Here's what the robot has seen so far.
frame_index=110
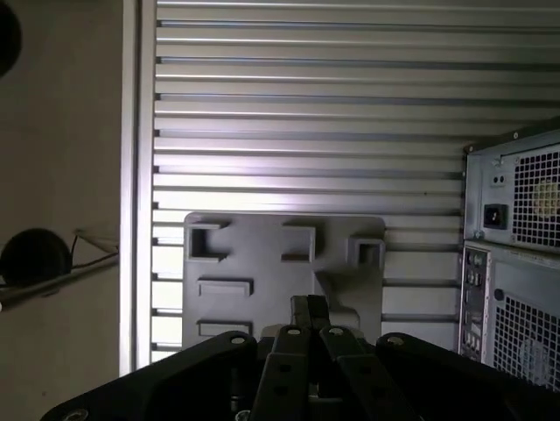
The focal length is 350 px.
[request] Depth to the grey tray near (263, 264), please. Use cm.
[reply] 37.3 centimetres.
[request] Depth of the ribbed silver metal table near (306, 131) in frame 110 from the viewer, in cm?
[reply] 37.6 centimetres.
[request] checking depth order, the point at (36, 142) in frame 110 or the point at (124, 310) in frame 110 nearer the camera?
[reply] The point at (124, 310) in frame 110.
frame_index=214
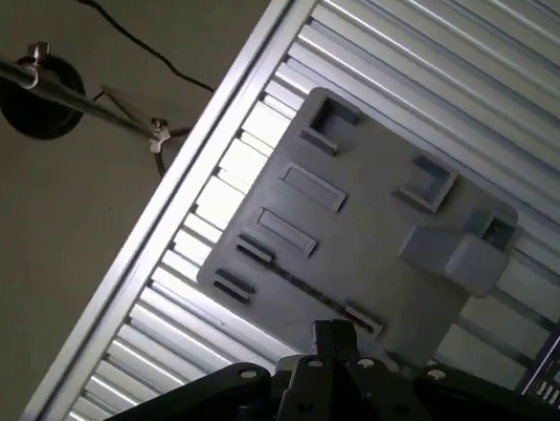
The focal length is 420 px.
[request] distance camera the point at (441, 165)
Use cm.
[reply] 32.3 centimetres.
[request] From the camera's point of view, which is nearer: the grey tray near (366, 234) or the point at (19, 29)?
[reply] The grey tray near (366, 234).
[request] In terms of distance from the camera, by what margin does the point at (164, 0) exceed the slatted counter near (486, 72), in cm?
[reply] 80.9 centimetres.
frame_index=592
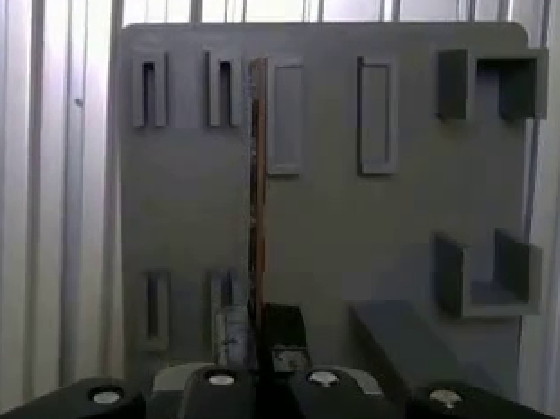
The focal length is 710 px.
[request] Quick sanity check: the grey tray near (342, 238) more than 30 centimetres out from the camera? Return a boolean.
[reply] True
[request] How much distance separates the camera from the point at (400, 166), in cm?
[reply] 36.9 centimetres.
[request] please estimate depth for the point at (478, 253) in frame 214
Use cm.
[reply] 22.3 centimetres.
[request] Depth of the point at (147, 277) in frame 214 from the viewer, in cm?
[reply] 37.9 centimetres.
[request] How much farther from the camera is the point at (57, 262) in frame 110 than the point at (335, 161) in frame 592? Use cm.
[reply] 79.5 centimetres.
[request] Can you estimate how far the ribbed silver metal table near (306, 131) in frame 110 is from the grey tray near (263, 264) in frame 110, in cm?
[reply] 15.0 centimetres.
